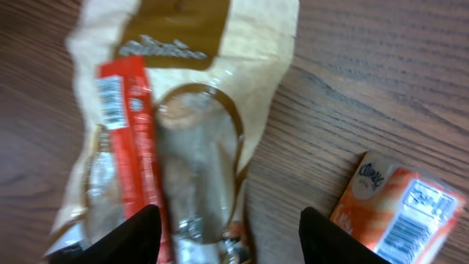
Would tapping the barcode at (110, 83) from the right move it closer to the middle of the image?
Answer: No.
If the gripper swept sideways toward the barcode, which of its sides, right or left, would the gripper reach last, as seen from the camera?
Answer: Left.
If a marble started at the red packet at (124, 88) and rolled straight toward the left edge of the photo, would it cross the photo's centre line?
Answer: No.
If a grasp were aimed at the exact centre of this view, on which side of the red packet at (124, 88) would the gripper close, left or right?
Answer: Right.
